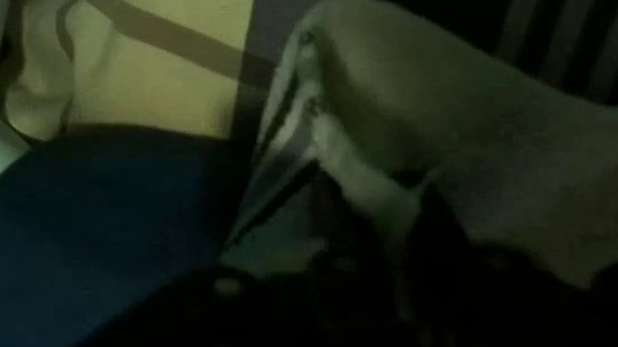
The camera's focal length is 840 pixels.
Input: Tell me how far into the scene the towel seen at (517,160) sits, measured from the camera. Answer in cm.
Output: Roughly 17.2cm
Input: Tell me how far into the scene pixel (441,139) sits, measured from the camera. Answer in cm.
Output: Roughly 17.3cm
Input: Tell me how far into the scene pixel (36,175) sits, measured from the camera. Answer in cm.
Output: Roughly 23.3cm
